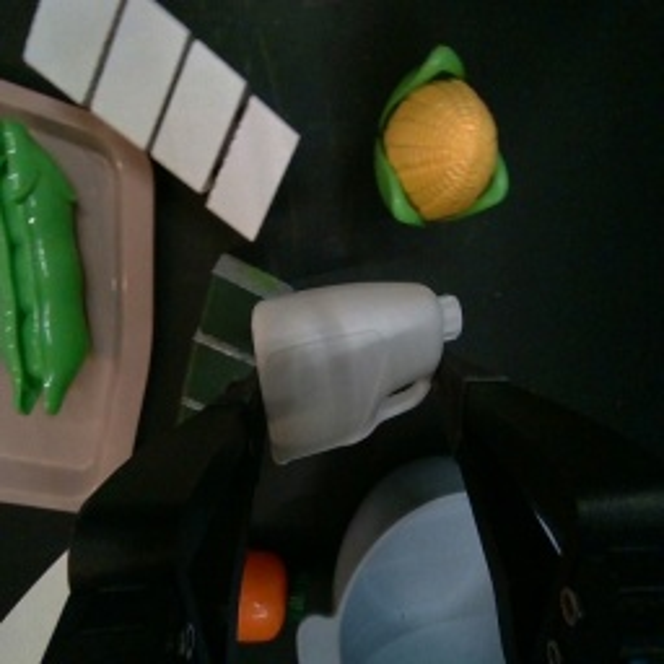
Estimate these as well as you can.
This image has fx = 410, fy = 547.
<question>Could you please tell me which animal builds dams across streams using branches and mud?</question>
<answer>A beaver</answer>
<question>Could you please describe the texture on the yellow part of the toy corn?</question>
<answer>It has a bumpy surface with rows of small raised kernels.</answer>
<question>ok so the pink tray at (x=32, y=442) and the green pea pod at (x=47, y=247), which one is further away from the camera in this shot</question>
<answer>the pink tray</answer>
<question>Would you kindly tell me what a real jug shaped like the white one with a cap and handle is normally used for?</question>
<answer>It is normally used for storing and pouring liquids such as milk.</answer>
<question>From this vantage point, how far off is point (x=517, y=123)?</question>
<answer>220 millimeters</answer>
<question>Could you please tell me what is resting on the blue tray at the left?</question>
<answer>The tray is pink, and it holds a green pea pod.</answer>
